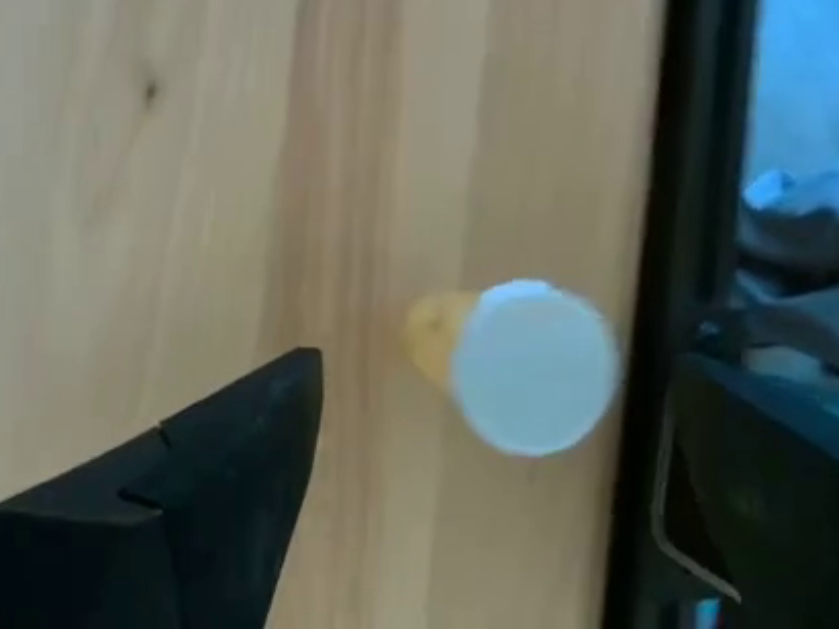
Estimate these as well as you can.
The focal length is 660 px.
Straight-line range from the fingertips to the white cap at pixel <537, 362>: 0.3 inches.
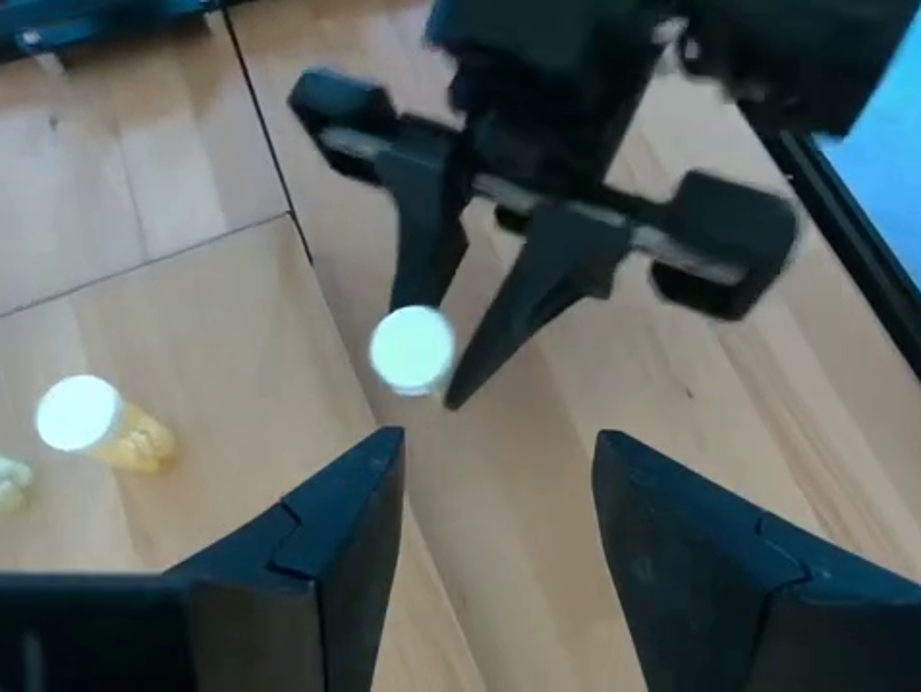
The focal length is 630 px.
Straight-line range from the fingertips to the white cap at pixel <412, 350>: 3.7 inches.
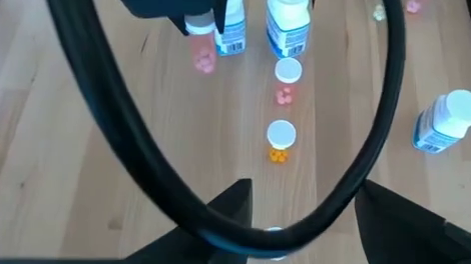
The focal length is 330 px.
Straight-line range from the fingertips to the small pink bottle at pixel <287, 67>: 9.4 inches.
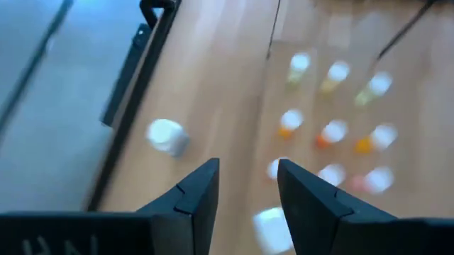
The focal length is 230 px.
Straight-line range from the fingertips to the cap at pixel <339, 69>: 13.4 inches.
